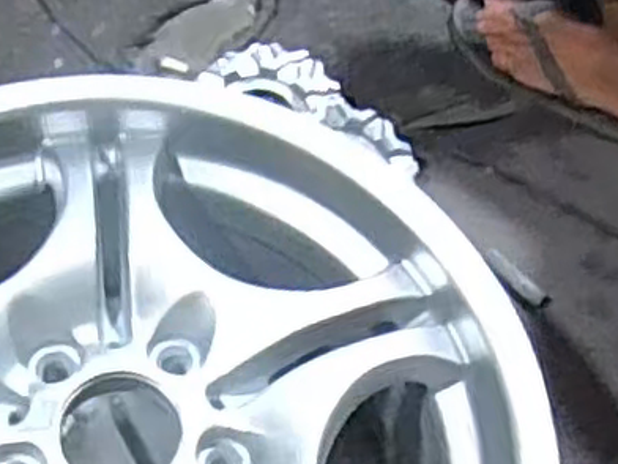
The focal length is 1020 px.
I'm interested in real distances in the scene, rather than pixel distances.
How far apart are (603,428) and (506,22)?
1.390 ft

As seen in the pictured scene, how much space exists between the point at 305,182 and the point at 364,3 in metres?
0.441

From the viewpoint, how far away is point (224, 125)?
68.1 centimetres

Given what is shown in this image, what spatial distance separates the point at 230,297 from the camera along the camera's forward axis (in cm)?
61.1

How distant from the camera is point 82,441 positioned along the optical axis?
75.9cm

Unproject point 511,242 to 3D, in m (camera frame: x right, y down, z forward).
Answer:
(0.179, 0.009, 0.919)

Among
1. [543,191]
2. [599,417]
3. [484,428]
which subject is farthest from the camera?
[543,191]

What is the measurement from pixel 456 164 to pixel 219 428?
455mm

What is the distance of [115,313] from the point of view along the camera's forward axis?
61.6 centimetres

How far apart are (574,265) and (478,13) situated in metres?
0.296

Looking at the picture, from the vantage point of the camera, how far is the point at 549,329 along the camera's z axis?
2.879 feet

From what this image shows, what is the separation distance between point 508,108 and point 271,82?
0.776 feet

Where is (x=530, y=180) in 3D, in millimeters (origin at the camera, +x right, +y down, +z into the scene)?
(205, -48, 958)

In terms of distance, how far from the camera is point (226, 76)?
934 mm

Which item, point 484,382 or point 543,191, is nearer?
point 484,382

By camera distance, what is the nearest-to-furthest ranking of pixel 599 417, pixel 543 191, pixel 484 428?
pixel 484 428 → pixel 599 417 → pixel 543 191

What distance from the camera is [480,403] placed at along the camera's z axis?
0.607m

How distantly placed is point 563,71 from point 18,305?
2.052 feet

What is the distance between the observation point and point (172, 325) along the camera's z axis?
23.82 inches

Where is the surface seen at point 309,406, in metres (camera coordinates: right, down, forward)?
(0.000, 0.096, 0.570)

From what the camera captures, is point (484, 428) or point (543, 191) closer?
point (484, 428)

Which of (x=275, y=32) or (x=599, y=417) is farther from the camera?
(x=275, y=32)

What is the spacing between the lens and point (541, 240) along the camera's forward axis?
3.034ft
